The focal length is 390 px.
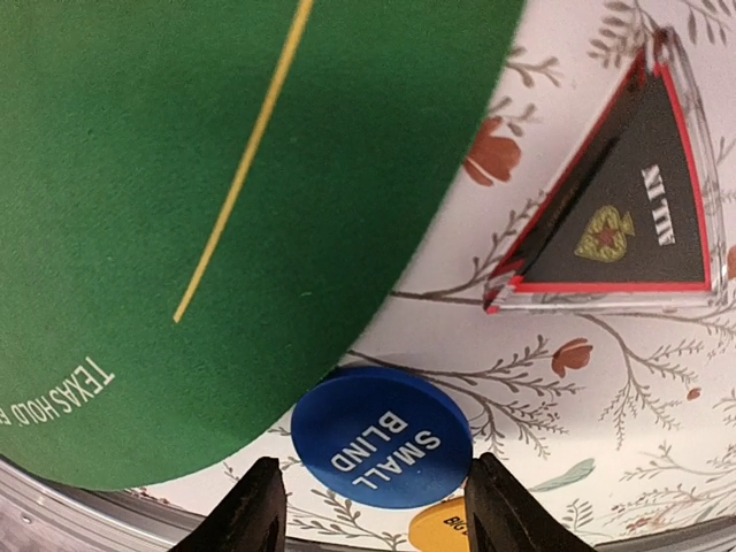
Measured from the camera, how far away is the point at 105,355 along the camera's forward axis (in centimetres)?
9.2

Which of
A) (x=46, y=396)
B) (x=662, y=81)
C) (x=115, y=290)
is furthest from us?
(x=46, y=396)

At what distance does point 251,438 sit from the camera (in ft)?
0.336

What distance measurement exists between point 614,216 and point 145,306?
106 millimetres

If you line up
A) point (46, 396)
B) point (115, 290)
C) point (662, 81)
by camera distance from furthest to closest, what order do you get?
1. point (46, 396)
2. point (115, 290)
3. point (662, 81)

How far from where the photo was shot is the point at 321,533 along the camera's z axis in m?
0.132

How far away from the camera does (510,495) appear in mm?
70

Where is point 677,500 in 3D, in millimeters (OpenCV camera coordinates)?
(154, 114, 131)

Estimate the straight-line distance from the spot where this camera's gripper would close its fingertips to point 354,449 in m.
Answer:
0.009

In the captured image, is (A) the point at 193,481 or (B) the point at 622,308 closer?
(B) the point at 622,308

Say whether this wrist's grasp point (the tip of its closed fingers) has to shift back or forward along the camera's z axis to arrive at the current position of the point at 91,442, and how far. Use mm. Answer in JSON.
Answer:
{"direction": "forward", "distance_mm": 19}

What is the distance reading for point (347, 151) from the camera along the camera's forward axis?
0.068 meters

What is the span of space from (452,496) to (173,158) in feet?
0.421

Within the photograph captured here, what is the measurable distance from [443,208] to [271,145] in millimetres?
34

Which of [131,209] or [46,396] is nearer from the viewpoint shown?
[131,209]

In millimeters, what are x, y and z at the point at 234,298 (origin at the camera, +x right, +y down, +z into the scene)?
(-30, 5, 82)

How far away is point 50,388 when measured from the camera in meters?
0.101

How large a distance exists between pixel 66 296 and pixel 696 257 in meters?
0.159

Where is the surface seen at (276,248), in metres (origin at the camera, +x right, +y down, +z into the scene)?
(-0.019, -0.005, 0.076)

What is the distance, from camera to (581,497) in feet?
0.397

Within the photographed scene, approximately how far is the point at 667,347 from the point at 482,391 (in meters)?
0.057

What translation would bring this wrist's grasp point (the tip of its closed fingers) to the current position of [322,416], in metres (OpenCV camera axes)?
(-0.013, -0.017, -0.002)

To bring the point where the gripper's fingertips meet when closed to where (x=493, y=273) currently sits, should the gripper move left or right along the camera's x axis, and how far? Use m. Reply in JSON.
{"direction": "right", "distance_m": 0.024}

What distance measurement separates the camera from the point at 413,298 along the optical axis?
0.083m

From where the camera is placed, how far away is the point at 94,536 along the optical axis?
6.66 inches

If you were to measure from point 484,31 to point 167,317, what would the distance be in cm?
9.0

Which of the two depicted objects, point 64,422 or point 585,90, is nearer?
point 585,90
